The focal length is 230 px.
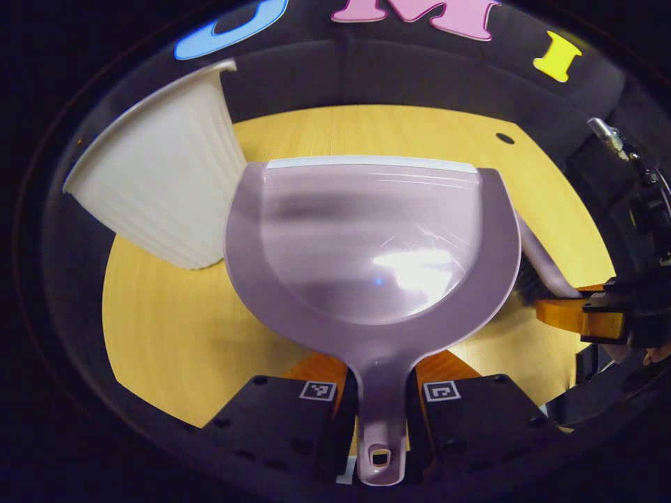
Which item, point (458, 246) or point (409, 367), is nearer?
point (409, 367)

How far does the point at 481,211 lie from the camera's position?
0.475 ft

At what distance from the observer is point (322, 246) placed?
0.160 m

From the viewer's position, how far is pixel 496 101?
0.267 metres

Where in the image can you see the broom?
[544, 262]

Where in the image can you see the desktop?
[163, 329]

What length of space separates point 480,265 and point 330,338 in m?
0.117

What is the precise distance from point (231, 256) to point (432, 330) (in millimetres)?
136

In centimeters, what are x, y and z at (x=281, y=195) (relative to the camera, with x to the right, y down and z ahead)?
(-4.3, -4.8, 16.5)

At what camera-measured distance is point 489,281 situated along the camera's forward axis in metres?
0.120

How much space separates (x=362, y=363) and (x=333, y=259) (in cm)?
8.2

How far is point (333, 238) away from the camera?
16.0 centimetres

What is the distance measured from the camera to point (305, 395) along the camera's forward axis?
0.070 meters

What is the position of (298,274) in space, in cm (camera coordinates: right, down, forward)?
(-2.7, 1.8, 15.7)

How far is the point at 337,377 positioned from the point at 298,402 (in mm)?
30

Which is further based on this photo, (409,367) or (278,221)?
(278,221)

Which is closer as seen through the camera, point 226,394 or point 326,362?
point 326,362

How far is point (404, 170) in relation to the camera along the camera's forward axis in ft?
0.491

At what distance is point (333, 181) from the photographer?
15.8cm

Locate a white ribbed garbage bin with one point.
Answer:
(156,189)

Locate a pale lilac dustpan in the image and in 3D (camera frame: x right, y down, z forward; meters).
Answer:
(372, 244), at (0.026, -0.005, 0.156)
